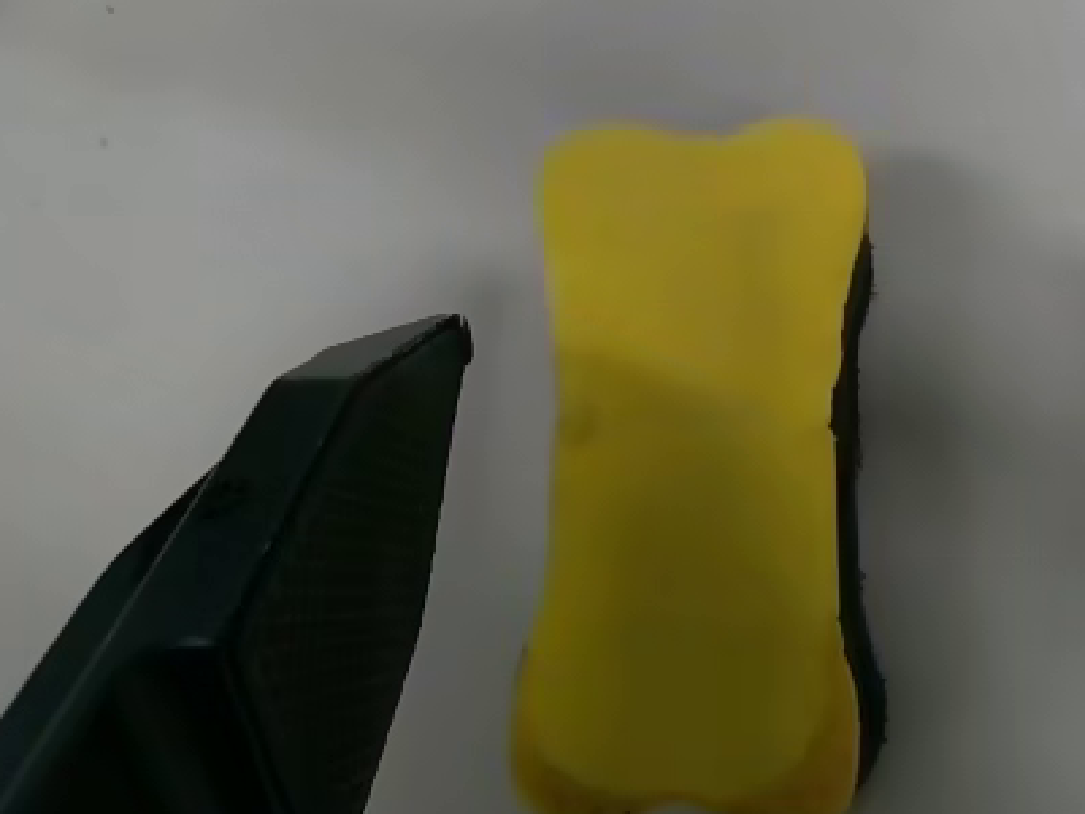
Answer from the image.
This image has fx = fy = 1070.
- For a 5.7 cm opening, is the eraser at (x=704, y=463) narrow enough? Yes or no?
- yes
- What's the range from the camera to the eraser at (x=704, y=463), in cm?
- about 9.9 cm
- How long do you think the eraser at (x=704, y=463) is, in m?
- about 0.063 m
